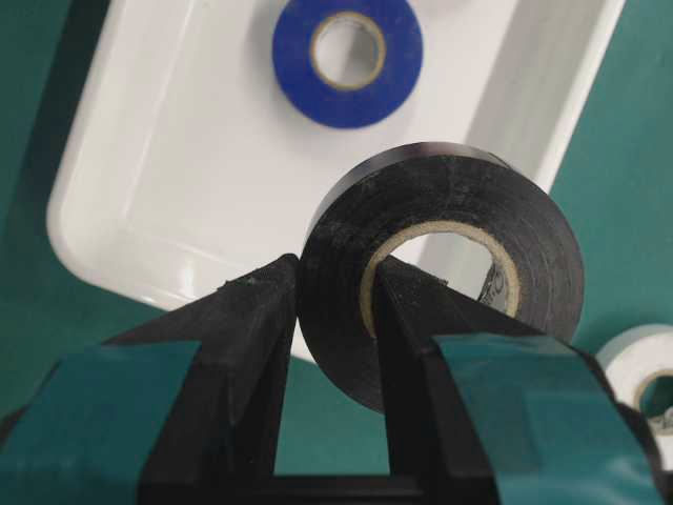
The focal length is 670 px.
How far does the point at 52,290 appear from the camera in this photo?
0.370m

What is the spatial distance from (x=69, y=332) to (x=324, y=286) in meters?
0.264

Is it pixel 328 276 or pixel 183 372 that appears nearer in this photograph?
pixel 183 372

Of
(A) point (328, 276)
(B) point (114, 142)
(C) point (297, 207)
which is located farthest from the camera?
(C) point (297, 207)

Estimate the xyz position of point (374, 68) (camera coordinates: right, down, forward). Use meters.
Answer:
(0.025, -0.091, 0.342)

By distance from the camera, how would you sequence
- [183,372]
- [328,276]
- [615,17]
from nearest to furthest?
1. [183,372]
2. [328,276]
3. [615,17]

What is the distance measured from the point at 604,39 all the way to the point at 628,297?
142 mm

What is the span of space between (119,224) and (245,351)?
27.7 centimetres

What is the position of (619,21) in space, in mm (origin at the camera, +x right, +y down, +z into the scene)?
(154, -119, 350)

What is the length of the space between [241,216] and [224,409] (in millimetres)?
278

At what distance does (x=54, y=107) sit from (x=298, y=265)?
259mm

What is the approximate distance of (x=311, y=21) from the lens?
1.086ft

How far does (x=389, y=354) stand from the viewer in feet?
0.416

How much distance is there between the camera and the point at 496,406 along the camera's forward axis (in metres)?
0.086

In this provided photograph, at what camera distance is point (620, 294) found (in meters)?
0.368

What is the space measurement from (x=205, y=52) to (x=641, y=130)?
236mm

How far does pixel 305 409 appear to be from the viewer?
37.8 cm

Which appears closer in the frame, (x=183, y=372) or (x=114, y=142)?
(x=183, y=372)

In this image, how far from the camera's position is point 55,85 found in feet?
1.166

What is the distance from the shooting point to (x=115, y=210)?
0.357 m

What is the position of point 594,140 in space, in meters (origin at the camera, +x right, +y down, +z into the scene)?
(0.144, -0.058, 0.358)

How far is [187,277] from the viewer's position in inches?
13.77

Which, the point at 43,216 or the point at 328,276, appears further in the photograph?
the point at 43,216
